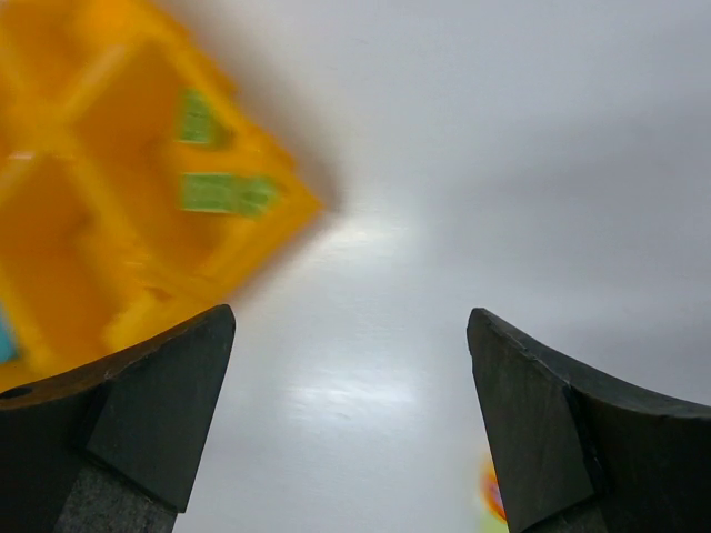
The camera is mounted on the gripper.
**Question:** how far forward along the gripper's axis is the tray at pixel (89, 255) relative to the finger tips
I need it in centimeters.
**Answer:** 18.5 cm more.

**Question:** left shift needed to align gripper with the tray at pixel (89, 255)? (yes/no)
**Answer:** yes

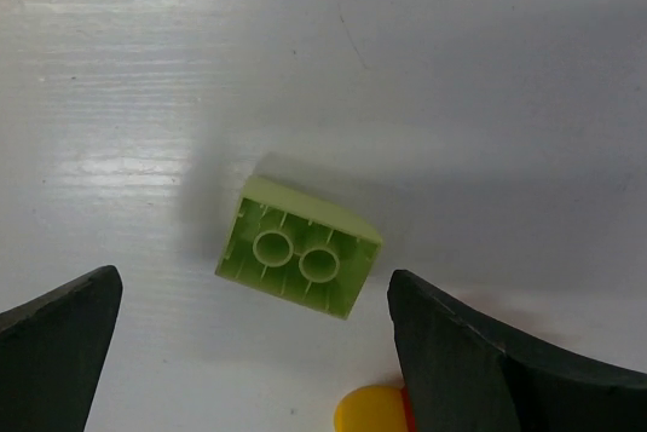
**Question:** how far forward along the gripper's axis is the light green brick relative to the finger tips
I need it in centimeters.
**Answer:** 1.1 cm more.

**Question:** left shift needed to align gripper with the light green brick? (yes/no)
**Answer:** no

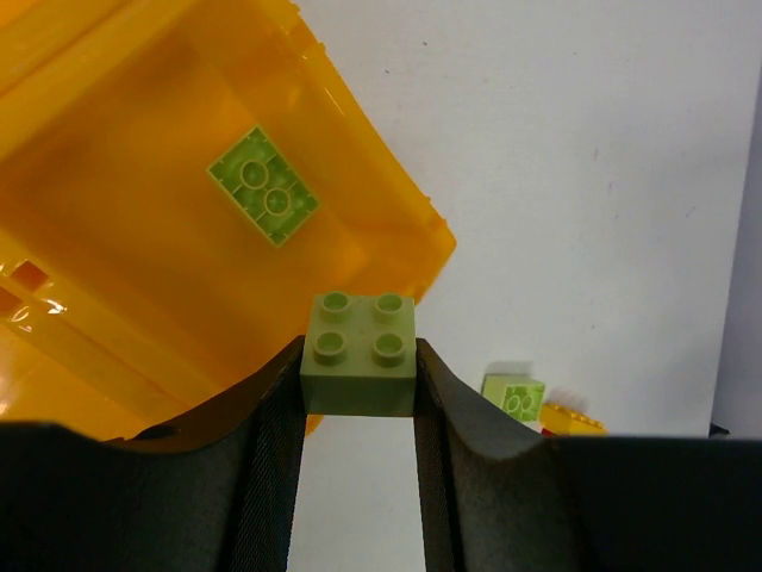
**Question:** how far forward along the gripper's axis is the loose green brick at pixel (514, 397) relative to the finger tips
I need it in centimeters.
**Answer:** 8.0 cm more.

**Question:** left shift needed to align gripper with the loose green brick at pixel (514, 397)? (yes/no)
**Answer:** no

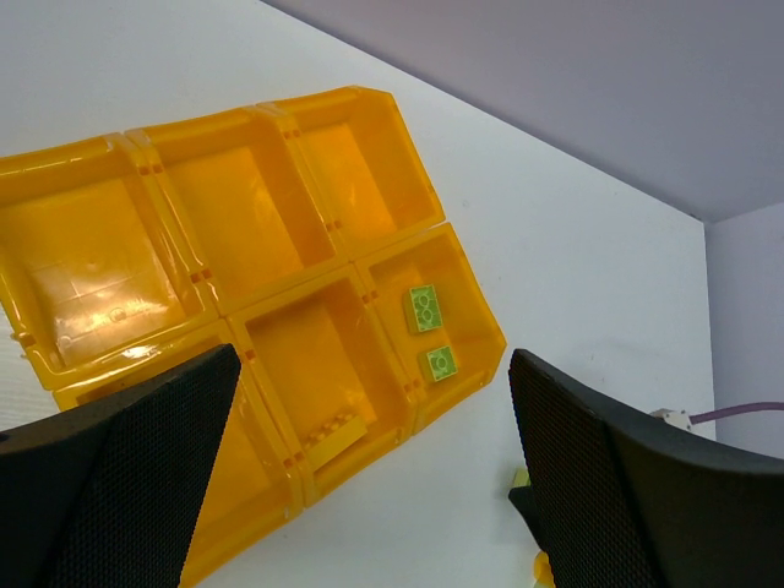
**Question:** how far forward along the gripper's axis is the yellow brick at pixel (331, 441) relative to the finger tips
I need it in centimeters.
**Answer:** 9.3 cm more.

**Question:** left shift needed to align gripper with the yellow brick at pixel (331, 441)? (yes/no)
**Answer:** yes

